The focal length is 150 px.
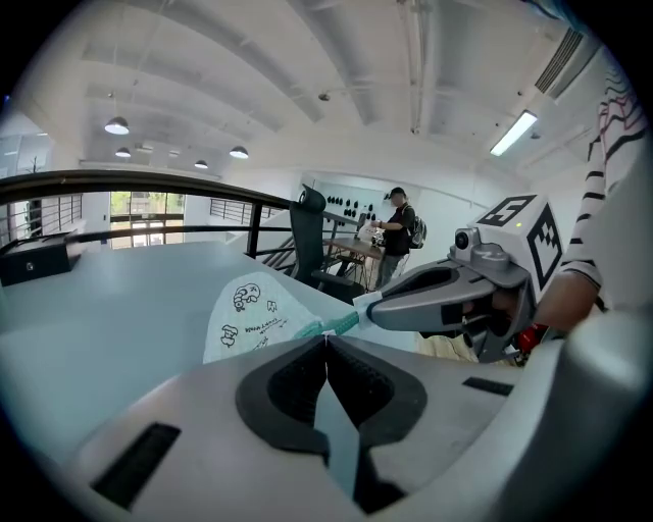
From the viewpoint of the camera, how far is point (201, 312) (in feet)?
0.731

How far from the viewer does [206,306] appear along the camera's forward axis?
24.3 cm

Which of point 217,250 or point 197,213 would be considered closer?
point 217,250

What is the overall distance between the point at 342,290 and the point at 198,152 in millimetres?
7174

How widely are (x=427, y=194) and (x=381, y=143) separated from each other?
1.687m

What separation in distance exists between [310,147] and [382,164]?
2172mm

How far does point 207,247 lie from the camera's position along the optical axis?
0.540 metres

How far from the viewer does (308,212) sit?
1.113m

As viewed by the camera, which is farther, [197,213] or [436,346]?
[197,213]

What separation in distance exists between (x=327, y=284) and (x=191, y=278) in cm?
70.1

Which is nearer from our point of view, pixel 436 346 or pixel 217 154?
pixel 436 346

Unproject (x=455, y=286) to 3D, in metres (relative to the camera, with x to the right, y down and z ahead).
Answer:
(0.109, 0.022, 0.106)

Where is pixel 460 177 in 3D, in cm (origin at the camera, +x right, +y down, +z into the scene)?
(301.0, -184.9, 254.1)

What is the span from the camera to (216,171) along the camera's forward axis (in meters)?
5.440

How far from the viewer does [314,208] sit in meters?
1.145

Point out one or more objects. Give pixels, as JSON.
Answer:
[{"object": "pouch", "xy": [250, 306]}]

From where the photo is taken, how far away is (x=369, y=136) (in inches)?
127.29

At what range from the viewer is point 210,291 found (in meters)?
0.290
